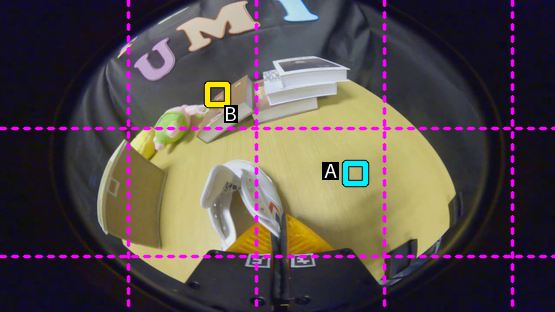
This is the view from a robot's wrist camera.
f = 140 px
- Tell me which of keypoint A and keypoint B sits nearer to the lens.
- keypoint A
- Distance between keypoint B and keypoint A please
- 0.758 m
